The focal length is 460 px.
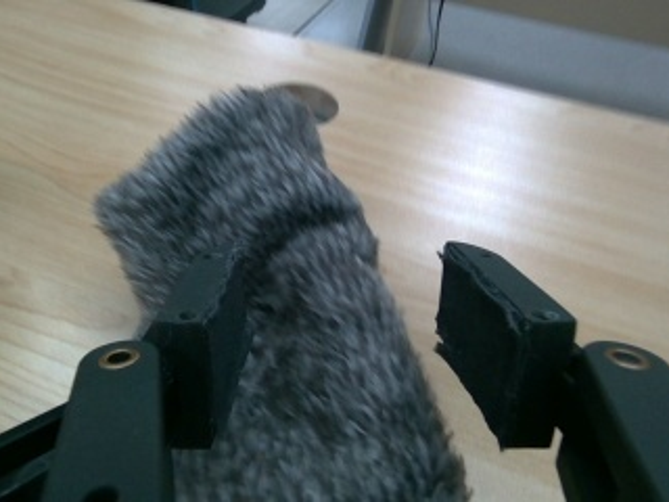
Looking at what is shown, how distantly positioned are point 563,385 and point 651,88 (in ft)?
6.46

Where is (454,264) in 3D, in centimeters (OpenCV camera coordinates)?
(2.4, 0.3, 9.2)

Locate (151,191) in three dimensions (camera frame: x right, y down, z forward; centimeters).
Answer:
(-5.4, -1.8, 13.1)

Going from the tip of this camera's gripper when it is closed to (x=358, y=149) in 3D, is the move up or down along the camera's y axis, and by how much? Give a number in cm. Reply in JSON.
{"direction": "up", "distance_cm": 6.0}

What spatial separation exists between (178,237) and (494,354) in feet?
0.28

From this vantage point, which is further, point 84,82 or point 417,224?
point 84,82

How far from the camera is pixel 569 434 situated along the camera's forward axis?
0.233ft

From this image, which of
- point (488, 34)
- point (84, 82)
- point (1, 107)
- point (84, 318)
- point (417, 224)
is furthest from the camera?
point (488, 34)

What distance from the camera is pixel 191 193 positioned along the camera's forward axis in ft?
0.41

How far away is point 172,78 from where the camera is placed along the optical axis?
0.894 ft

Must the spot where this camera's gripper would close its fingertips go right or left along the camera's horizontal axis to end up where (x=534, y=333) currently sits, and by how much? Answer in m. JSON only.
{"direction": "right", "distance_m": 0.028}

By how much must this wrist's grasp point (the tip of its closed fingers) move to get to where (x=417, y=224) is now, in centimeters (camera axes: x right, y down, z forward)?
(3.5, -1.8, 9.5)

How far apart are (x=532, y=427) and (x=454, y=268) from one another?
31 mm

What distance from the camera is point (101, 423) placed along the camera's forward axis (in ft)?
0.17

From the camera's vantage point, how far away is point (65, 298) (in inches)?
6.40

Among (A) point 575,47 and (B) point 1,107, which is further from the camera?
(A) point 575,47

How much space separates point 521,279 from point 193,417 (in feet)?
0.20

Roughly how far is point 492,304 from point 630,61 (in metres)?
1.89

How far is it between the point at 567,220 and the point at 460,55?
1467mm

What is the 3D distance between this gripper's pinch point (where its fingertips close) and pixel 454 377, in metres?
0.07

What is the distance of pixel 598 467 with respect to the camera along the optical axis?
6.4cm

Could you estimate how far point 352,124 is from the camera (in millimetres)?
257

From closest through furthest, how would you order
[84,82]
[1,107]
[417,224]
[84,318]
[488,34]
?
[84,318] → [417,224] → [1,107] → [84,82] → [488,34]

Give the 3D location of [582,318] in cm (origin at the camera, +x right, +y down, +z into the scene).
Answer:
(9.5, 2.6, 18.1)

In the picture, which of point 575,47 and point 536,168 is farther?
point 575,47

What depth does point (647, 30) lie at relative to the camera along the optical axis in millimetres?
1361

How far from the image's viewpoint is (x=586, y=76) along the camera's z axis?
1590mm
